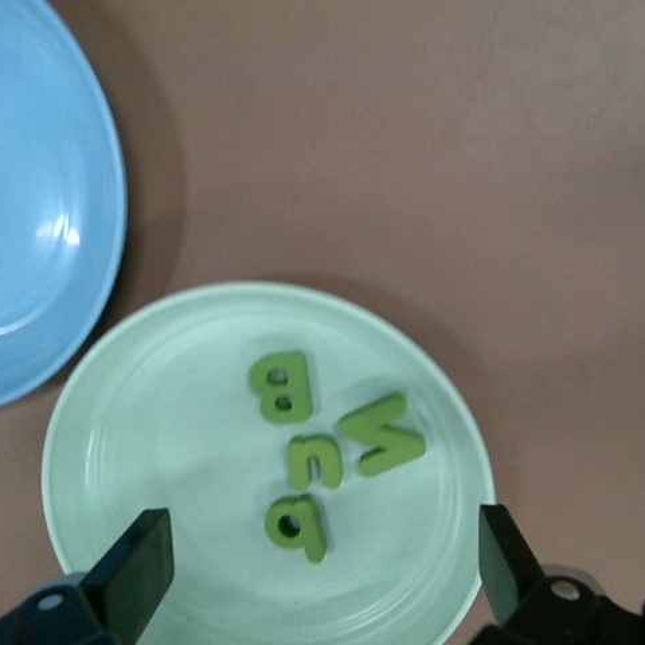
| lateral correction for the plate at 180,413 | left |
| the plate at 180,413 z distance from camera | 24.2 centimeters |
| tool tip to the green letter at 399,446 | 6.9 centimeters |
